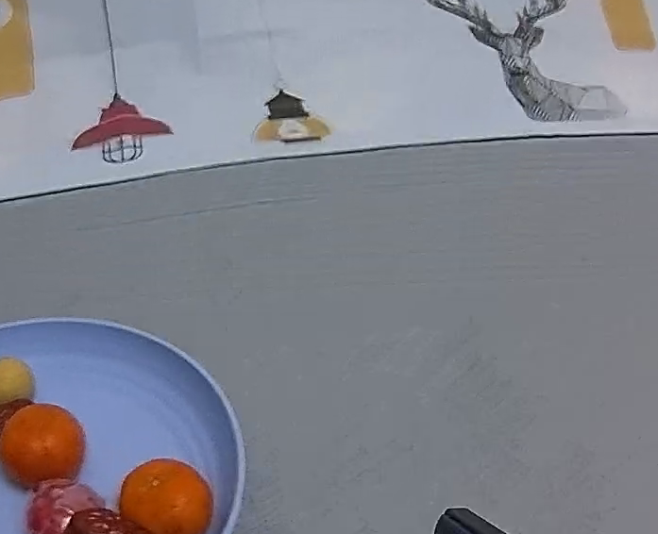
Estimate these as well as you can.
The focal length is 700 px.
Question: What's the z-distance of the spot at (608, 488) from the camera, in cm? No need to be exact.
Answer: 29

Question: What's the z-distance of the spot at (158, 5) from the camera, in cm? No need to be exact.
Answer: 58

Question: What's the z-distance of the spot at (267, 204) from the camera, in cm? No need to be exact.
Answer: 48

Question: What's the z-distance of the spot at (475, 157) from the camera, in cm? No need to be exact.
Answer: 56

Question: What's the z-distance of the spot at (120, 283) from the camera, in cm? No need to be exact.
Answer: 41

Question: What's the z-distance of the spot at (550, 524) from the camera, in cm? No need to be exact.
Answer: 28

